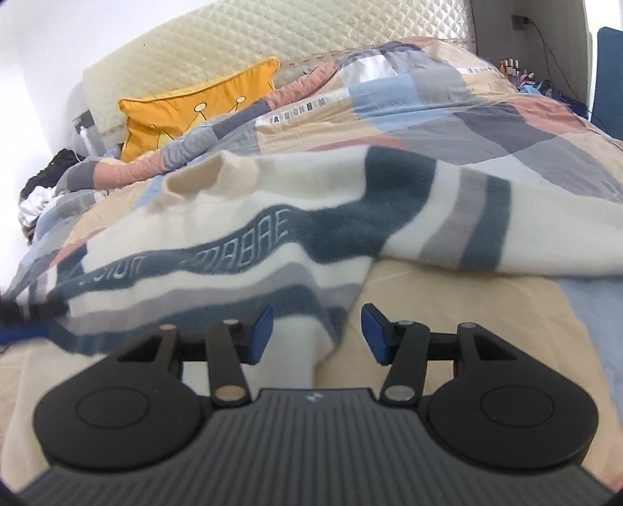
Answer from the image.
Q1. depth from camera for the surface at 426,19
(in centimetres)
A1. 89.8 cm.

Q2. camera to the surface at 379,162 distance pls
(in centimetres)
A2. The camera is 33.6 cm from the surface at 379,162.

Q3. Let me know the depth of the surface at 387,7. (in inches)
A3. About 34.2 in from the camera.

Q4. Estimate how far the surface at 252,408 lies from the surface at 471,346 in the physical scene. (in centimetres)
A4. It's about 6.4 cm.

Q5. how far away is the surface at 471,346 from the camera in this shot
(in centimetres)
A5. 7.3 cm from the camera.

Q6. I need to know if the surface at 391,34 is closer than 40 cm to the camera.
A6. No.

